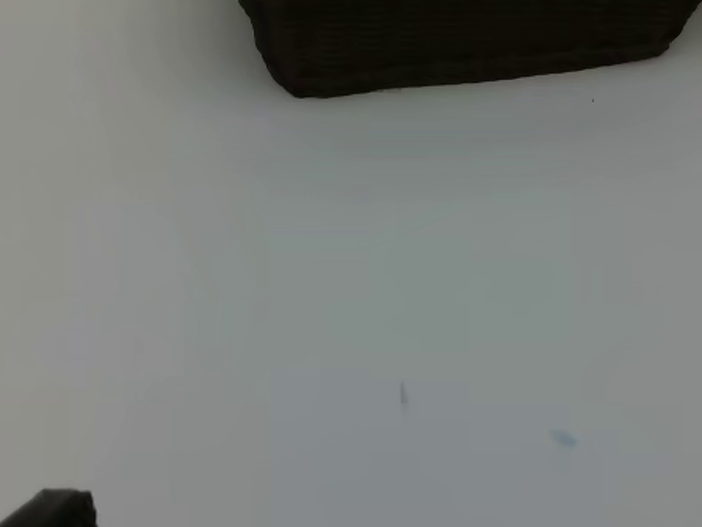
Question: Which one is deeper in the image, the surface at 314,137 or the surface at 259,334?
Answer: surface at 314,137

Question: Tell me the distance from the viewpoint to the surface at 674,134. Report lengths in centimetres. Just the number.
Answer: 51.4

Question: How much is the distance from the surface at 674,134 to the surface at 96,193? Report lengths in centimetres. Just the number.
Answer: 30.6

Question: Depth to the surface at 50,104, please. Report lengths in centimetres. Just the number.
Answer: 52.6

